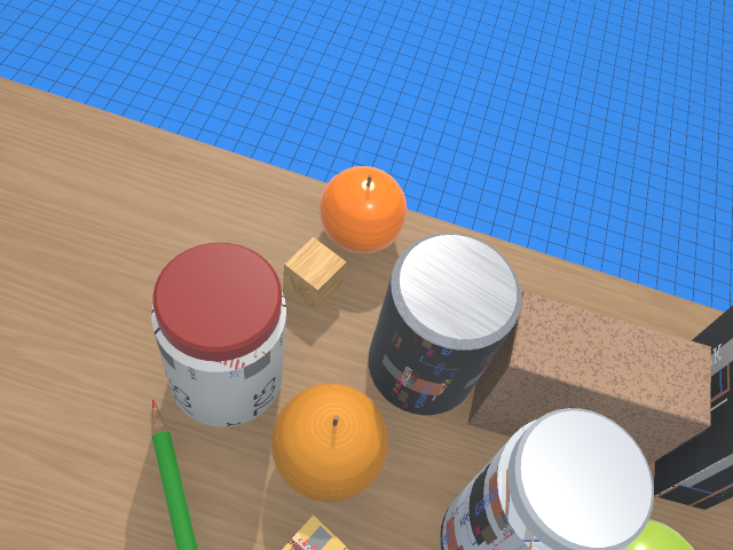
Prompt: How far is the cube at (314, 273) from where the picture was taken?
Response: Roughly 19.0 in.

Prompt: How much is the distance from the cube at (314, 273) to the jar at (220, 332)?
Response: Roughly 5.0 in.

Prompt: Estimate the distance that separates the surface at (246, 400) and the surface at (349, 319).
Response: Roughly 4.3 in.

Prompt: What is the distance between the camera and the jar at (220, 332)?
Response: Roughly 14.4 in.

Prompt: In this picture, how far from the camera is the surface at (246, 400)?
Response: Roughly 16.5 in.

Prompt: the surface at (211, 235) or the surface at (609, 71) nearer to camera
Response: The surface at (211, 235).

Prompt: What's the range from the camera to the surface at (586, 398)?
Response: Roughly 15.7 in.

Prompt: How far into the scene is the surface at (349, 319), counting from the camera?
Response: Roughly 19.8 in.

